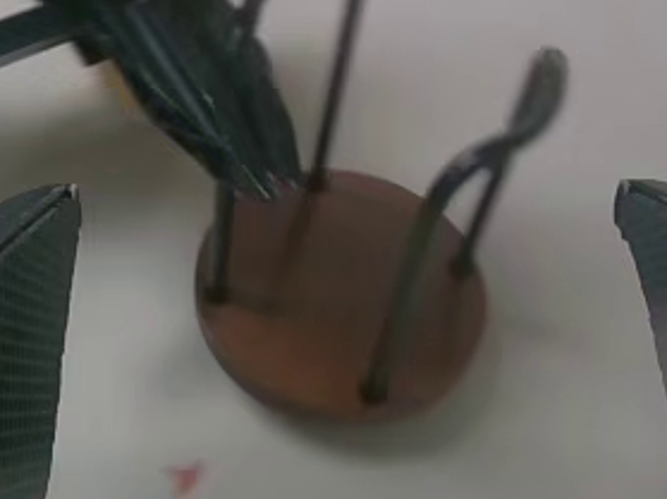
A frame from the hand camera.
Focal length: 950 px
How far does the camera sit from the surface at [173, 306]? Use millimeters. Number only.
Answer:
343
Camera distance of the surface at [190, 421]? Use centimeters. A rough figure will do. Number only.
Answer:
32
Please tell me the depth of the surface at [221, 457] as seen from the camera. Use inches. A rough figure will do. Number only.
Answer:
12
